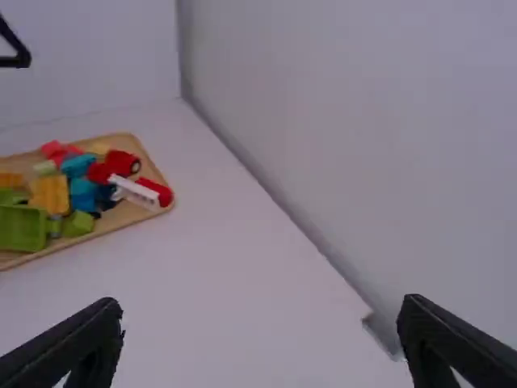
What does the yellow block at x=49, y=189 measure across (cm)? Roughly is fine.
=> ~6 centimetres.
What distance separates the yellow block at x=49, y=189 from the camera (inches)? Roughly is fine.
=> ~21 inches.
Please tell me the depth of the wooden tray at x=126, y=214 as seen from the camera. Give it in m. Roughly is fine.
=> ~0.55 metres.
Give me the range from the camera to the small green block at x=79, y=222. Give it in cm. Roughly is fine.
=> ~49 centimetres.
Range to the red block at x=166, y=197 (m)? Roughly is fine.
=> ~0.56 metres.
